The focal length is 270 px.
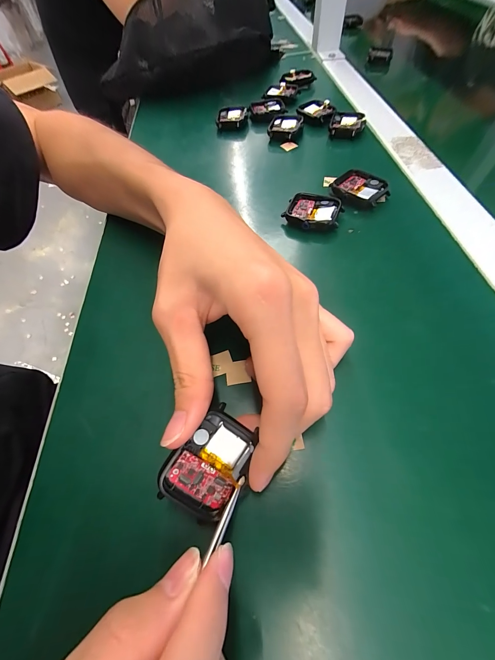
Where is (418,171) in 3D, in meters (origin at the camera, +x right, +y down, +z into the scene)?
(0.169, -0.158, 0.267)

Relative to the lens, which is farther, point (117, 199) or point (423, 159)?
point (423, 159)

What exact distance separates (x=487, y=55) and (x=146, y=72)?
1.248 m

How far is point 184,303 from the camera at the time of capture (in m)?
0.133

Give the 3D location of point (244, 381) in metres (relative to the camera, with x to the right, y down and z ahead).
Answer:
(-0.002, 0.032, 0.166)

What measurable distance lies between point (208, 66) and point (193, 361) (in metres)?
0.459

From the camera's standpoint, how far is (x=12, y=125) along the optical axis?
0.767 feet

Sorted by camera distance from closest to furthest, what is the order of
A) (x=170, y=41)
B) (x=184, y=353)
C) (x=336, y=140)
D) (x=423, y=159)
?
1. (x=184, y=353)
2. (x=423, y=159)
3. (x=336, y=140)
4. (x=170, y=41)

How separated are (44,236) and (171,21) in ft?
4.668

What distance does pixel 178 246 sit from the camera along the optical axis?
0.142 metres

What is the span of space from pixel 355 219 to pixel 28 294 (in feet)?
4.791

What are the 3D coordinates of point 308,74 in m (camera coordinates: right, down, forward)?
(0.088, -0.364, 0.384)

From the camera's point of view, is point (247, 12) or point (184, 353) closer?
point (184, 353)

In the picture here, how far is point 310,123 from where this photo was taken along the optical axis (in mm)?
329

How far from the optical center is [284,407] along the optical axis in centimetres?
10.8

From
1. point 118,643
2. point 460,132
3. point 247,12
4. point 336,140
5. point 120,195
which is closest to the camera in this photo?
point 118,643

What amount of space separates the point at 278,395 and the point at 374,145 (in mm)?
323

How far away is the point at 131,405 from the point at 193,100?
436 millimetres

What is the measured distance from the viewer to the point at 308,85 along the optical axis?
0.385 m

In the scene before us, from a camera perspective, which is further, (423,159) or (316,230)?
(423,159)

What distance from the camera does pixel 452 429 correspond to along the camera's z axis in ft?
0.540

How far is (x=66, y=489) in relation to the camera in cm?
14.4

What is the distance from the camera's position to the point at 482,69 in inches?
36.90
